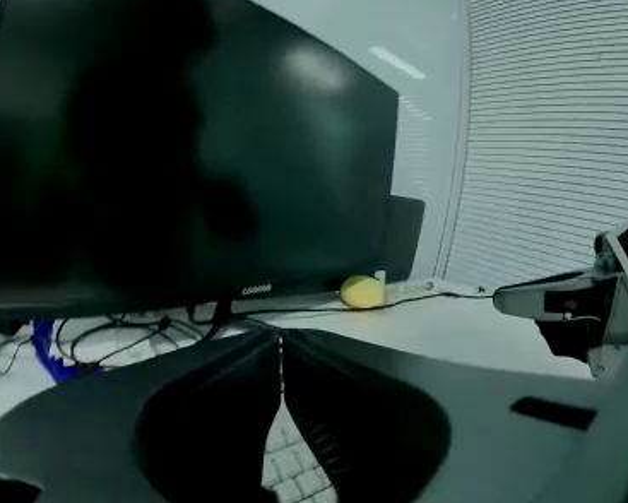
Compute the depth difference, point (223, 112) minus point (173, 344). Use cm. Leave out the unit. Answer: -8.2
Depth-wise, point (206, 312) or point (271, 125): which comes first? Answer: point (271, 125)
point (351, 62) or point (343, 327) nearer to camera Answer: point (351, 62)
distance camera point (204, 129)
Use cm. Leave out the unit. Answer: 22.8
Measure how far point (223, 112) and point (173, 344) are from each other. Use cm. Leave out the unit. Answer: 30.5
